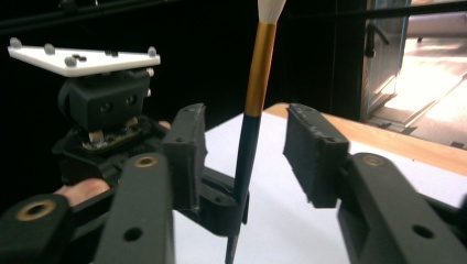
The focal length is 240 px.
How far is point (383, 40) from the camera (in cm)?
131.3
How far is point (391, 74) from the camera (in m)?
1.776
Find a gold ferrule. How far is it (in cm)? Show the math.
Location: (258, 79)
Endpoints: (252, 116), (267, 23)
Size in the image = sqrt((267 - 252)**2 + (116 - 23)**2) = 94 px
Real size ~ 3.4 cm
Distance from the camera = focal length * real size / size in the image = 240 * 3.4 / 94 = 8.7 cm
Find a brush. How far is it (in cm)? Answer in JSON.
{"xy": [270, 13], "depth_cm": 7.9}
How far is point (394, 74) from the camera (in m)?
1.817
